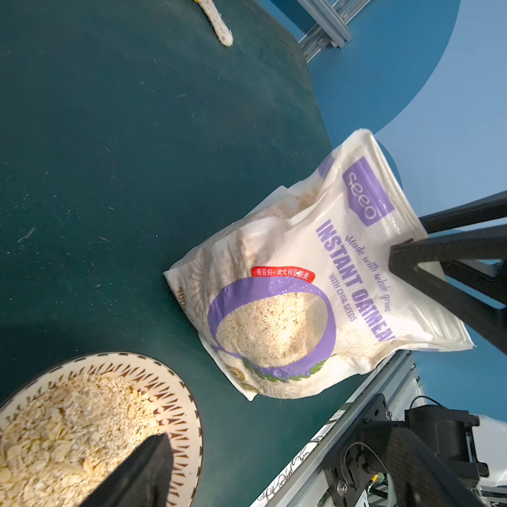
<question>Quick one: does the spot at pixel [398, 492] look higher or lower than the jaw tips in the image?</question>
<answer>Lower</answer>
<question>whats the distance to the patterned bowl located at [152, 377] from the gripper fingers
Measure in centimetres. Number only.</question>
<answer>11.8</answer>
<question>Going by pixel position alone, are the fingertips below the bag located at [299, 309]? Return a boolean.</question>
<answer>True</answer>
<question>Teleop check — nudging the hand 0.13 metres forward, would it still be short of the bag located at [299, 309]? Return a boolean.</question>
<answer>False</answer>
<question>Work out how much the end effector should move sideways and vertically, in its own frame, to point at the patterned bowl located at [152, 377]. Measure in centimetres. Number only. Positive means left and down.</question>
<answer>[8.1, 4.9]</answer>
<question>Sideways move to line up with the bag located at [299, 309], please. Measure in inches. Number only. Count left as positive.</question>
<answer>-0.4</answer>
